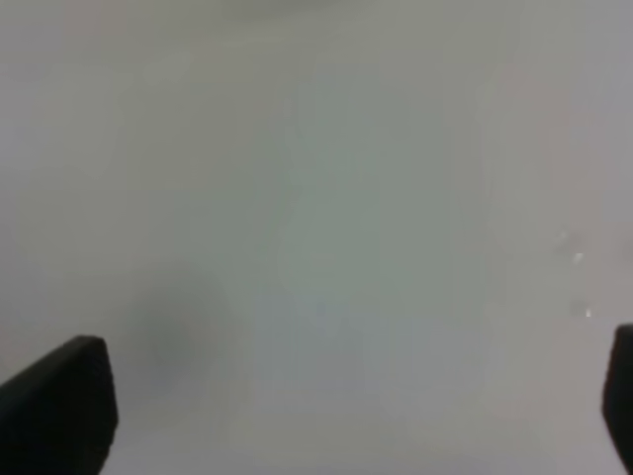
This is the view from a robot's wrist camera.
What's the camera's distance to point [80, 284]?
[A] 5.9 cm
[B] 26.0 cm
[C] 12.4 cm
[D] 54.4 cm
B
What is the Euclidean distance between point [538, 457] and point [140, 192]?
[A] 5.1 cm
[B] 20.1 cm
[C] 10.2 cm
B
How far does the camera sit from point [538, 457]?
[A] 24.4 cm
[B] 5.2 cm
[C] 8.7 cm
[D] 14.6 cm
A
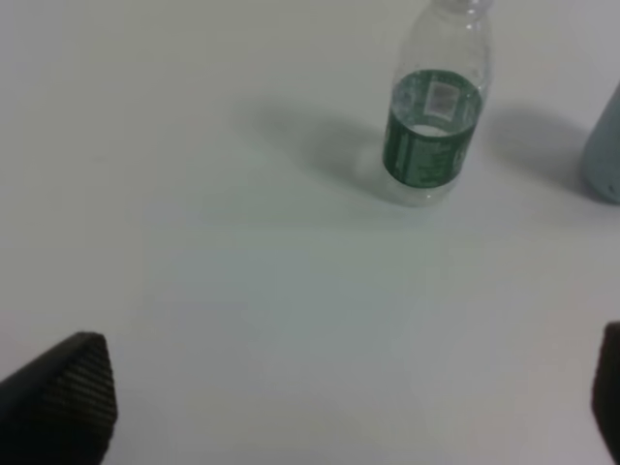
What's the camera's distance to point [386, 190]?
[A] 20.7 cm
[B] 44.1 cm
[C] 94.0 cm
B
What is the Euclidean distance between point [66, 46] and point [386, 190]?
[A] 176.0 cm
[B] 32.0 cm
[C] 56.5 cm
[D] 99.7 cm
B
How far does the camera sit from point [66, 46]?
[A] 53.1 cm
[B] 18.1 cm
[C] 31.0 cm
A
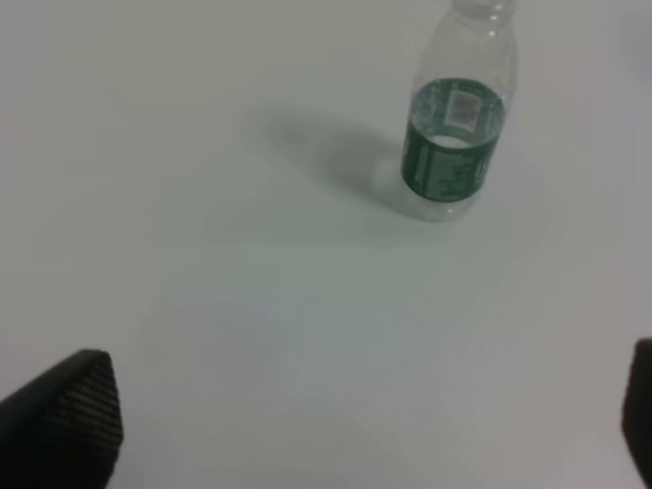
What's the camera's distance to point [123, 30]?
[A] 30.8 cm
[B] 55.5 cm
B
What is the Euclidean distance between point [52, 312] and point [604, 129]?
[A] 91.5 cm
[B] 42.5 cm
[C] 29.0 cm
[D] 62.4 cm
B
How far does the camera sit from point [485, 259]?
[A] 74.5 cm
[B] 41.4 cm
B
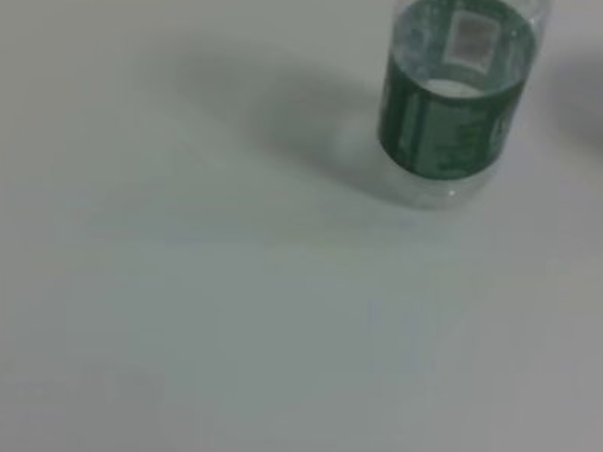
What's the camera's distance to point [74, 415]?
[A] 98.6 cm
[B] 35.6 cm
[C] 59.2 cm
B
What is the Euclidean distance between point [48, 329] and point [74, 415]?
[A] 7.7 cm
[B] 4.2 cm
B
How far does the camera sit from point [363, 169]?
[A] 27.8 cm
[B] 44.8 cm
B
